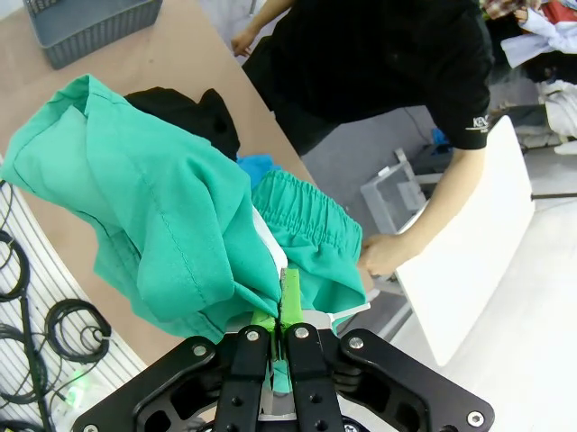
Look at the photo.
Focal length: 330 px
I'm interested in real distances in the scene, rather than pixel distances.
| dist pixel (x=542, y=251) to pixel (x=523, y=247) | 17.6 cm. |
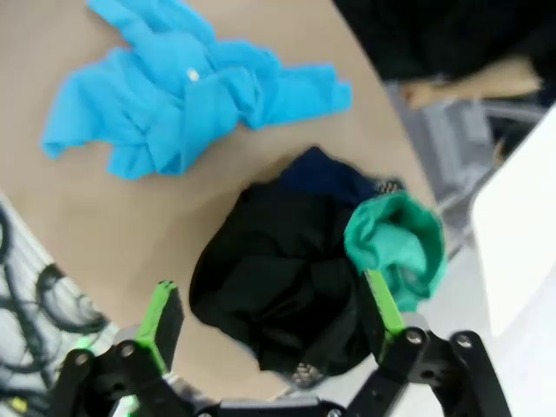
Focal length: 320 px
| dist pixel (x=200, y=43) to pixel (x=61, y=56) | 21.5 cm. |
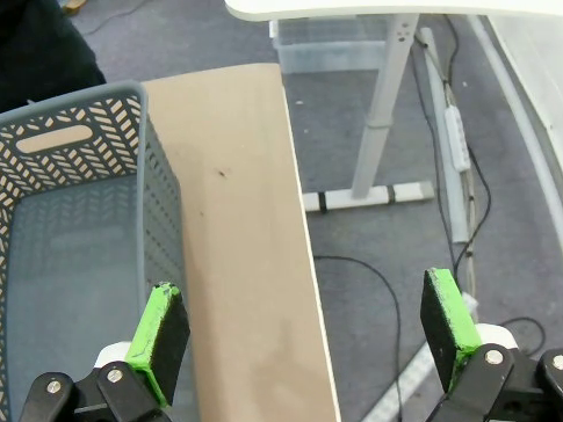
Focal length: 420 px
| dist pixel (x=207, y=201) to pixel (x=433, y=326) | 33.6 cm. |
